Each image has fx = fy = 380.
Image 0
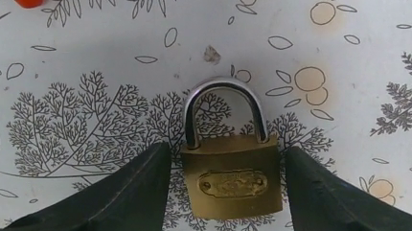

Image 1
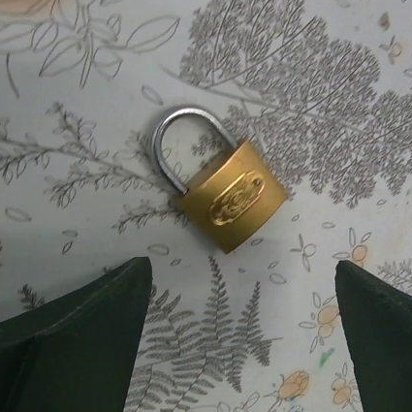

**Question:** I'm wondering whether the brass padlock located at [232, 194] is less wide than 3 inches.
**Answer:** yes

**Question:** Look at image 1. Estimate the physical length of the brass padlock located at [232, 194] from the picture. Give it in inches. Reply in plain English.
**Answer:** Judging from the image, the brass padlock located at [232, 194] is about 2.2 inches long.

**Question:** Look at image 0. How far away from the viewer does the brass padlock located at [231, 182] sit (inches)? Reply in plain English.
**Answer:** The depth of the brass padlock located at [231, 182] is 5.6 inches.

